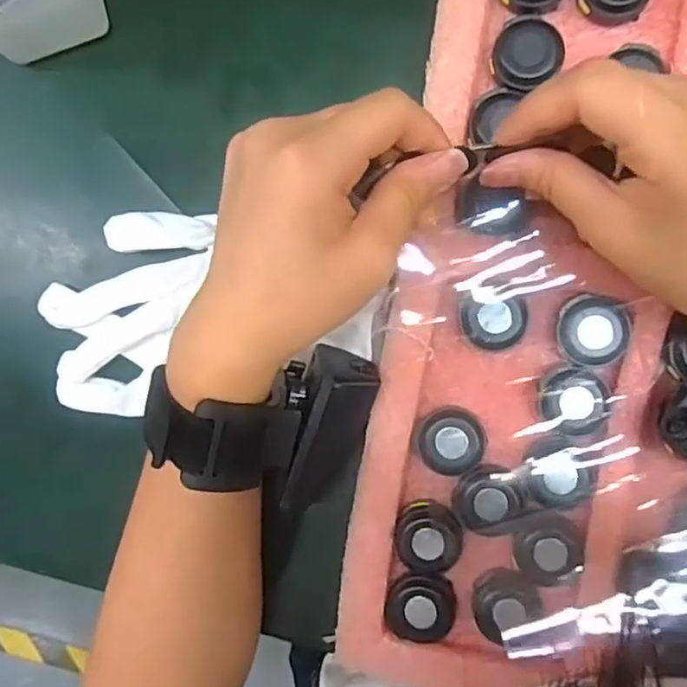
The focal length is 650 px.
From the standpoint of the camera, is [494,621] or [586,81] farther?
[494,621]

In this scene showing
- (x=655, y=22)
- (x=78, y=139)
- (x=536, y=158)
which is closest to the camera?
(x=536, y=158)

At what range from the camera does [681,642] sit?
27.0cm

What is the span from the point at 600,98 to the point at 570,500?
0.167m

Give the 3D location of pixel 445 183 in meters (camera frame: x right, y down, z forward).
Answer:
(0.035, -0.055, 0.221)

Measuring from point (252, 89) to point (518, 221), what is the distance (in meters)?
0.141

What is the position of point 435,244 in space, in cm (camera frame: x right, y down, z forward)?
(4.0, -4.3, 27.9)

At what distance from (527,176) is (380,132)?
2.20 inches

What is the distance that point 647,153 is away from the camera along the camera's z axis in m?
0.178

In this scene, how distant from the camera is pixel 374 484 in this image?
28.0 centimetres

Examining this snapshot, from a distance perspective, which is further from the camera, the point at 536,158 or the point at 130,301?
the point at 130,301

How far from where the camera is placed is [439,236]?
0.278m

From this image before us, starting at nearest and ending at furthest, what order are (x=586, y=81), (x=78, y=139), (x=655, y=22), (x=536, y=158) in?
(x=586, y=81) → (x=536, y=158) → (x=655, y=22) → (x=78, y=139)

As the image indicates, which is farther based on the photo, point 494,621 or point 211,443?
point 494,621

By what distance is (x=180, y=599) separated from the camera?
0.854ft

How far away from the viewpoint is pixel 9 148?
1.063 ft

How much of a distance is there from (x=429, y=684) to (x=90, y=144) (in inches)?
11.71

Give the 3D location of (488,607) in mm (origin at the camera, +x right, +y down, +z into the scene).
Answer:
(62, 113, 277)

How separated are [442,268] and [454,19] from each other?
10.4cm

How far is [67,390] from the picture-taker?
31.4 cm

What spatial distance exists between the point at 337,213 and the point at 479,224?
0.317 ft

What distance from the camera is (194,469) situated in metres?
0.230

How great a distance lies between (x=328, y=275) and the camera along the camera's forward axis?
0.679 feet
